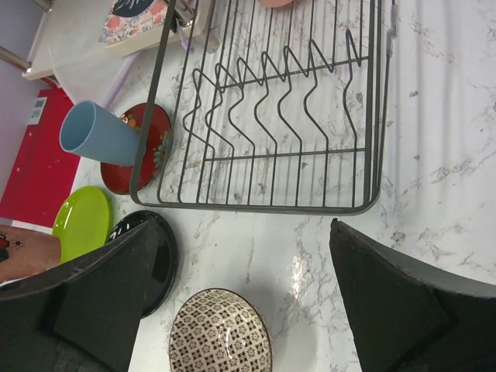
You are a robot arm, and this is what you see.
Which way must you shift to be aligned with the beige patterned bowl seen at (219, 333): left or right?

Left.

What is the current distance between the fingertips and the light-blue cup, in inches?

13.0 inches.

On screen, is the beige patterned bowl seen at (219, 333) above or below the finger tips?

Below.

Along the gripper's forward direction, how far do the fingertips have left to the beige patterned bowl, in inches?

0.3 inches.

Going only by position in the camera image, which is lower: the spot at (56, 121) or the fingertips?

The fingertips.

